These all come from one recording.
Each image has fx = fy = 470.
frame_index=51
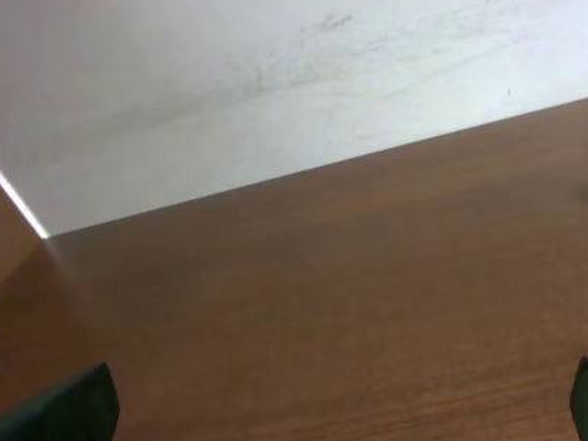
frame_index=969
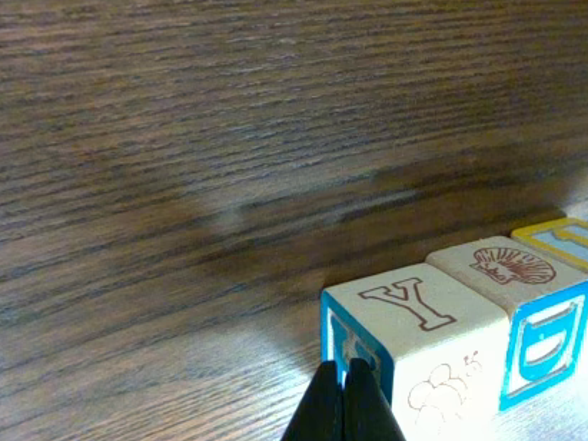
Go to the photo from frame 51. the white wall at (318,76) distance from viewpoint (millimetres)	574
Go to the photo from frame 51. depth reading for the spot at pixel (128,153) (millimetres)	667
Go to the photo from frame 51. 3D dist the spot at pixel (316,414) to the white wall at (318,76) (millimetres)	409
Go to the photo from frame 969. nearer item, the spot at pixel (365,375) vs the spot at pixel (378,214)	spot at pixel (365,375)
